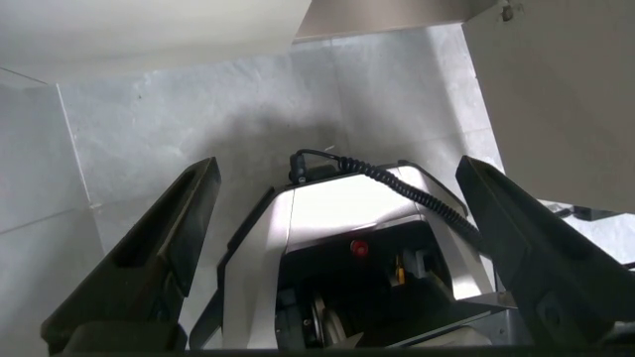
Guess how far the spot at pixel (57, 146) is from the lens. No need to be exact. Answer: 56 centimeters
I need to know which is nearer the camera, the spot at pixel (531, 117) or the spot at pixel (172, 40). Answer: the spot at pixel (172, 40)
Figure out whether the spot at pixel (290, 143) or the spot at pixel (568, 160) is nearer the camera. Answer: the spot at pixel (568, 160)
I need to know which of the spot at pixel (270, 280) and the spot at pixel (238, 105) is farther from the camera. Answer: the spot at pixel (238, 105)
